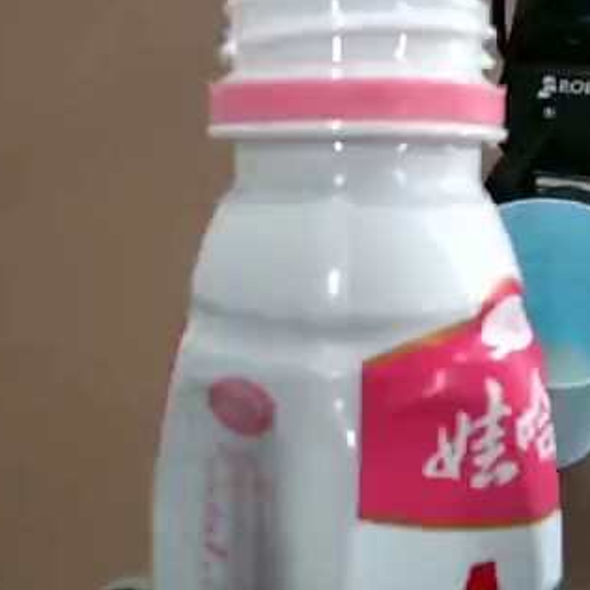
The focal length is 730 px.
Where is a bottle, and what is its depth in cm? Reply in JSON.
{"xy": [357, 527], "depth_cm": 8.5}
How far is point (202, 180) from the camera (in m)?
0.409
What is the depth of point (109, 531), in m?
0.285
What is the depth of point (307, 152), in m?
0.089
